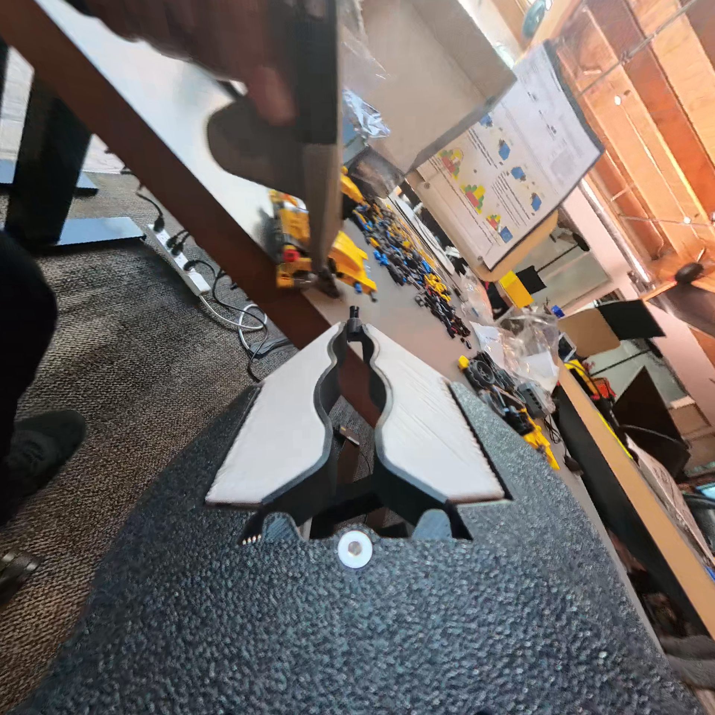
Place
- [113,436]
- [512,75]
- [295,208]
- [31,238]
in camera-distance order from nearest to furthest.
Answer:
[295,208] → [512,75] → [113,436] → [31,238]

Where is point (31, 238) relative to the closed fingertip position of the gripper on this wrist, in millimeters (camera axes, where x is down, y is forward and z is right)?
(-263, 546, -759)

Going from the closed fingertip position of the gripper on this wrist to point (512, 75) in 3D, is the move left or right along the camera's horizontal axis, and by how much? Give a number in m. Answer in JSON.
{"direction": "right", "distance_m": 0.273}

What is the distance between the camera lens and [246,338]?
3.549 feet

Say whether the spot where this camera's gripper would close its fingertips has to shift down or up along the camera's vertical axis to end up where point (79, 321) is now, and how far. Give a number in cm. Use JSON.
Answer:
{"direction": "up", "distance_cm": 7.3}

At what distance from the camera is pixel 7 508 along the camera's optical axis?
46.8 cm

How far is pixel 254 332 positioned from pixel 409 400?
1.118 metres

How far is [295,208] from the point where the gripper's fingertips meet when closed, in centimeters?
9.8

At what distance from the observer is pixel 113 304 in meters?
0.798

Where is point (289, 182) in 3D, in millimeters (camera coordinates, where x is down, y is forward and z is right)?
(-81, 139, -31)

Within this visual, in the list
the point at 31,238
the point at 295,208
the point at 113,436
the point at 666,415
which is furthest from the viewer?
the point at 666,415

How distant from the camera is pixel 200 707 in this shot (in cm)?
3.6

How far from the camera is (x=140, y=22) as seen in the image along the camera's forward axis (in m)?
0.118

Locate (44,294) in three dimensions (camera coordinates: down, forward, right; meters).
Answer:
(-0.054, 0.259, -0.271)

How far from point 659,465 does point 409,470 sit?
0.774 m

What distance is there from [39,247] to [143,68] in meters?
0.835

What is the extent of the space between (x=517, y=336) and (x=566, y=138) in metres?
0.511

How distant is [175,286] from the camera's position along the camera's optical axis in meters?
0.976

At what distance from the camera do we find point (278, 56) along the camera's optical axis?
10.9 cm

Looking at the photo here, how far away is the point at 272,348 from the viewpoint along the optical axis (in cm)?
112.2

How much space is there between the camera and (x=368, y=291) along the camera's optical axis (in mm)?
223

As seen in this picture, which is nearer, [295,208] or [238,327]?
[295,208]

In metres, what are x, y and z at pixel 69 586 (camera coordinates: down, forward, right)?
(0.377, 0.494, -0.475)

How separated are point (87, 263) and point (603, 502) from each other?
129.5cm

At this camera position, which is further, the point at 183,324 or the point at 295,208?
the point at 183,324

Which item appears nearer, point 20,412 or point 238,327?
point 20,412

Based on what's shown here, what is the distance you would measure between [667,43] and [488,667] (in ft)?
20.469
